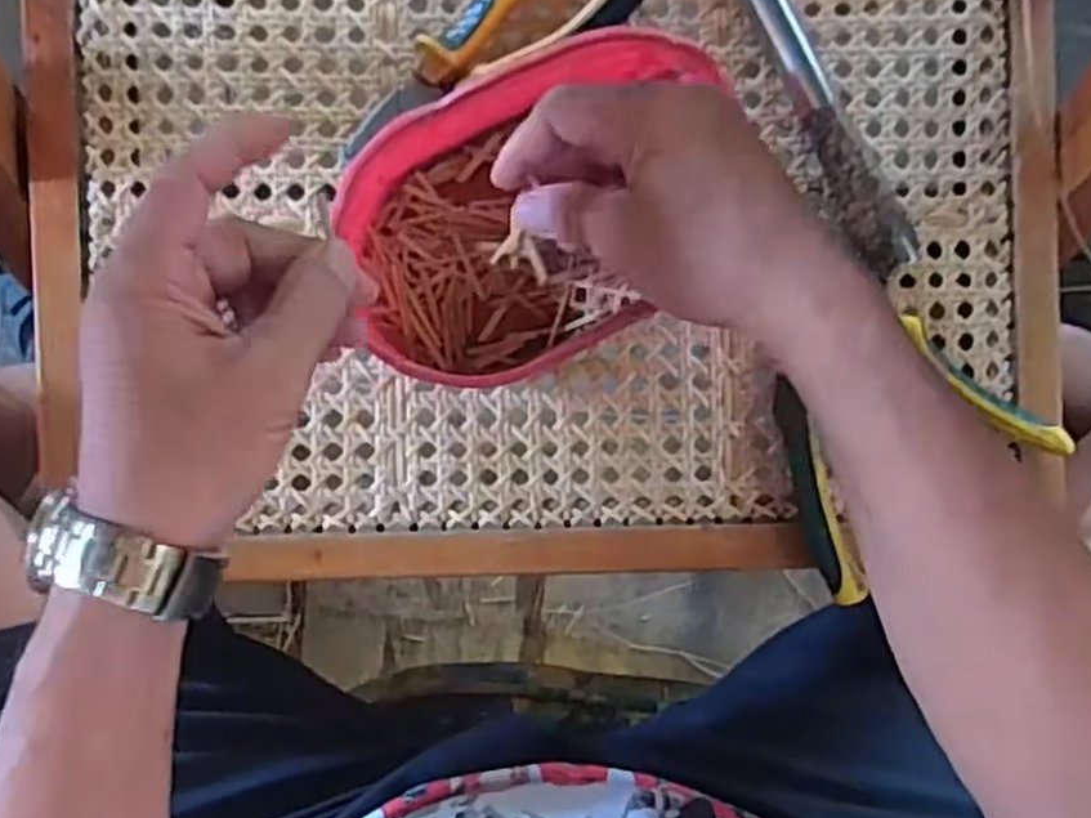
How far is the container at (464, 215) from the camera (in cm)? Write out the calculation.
Edges: (369, 350), (716, 63)
True span ≈ 20.5 cm
Span in the image = √((716 − 369)² + (350 − 63)²) = 450 px
Focal length ≈ 940 px
Distance from the camera = focal length × true span / span in the image = 940 × 20.5 / 450 = 42.8 cm
